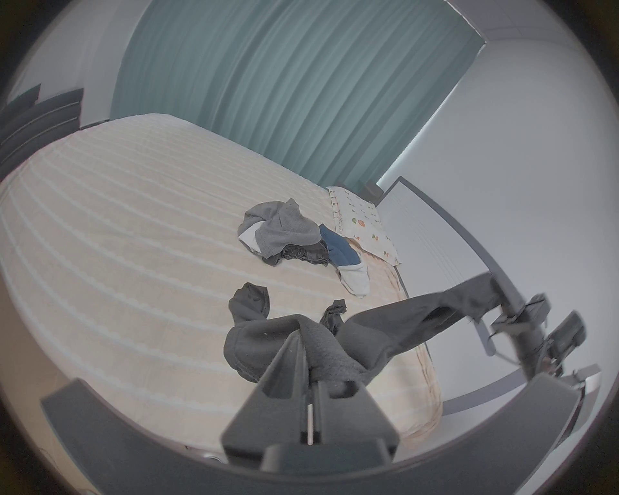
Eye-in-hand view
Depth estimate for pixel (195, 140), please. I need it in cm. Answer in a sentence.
In this image, the depth of pixel (195, 140) is roughly 78.5 cm.
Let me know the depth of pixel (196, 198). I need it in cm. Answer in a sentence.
The camera is separated from pixel (196, 198) by 49.7 cm.
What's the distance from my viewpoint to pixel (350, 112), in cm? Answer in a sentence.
From the viewpoint of this photo, pixel (350, 112) is 117.6 cm away.
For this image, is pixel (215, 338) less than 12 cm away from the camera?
no
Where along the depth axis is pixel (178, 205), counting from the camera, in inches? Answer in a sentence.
Pixel (178, 205) appears at a camera distance of 17.0 in.
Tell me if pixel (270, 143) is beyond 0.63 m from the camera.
yes
